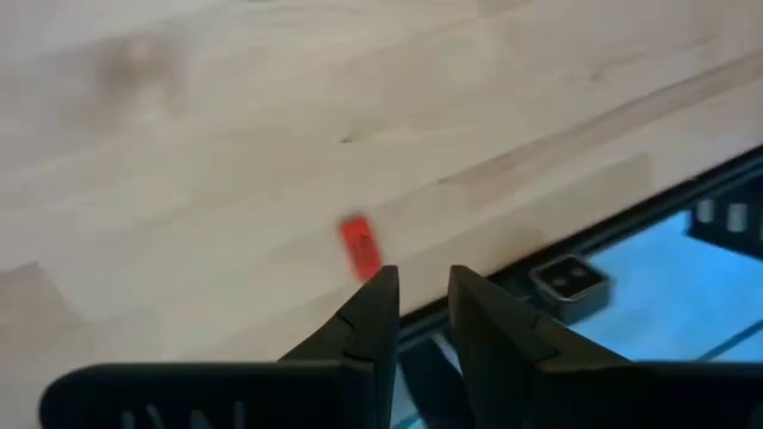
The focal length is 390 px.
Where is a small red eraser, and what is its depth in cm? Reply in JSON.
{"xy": [359, 237], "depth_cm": 26.8}
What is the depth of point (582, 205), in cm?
33.0
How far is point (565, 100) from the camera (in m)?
0.29
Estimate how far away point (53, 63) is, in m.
0.19
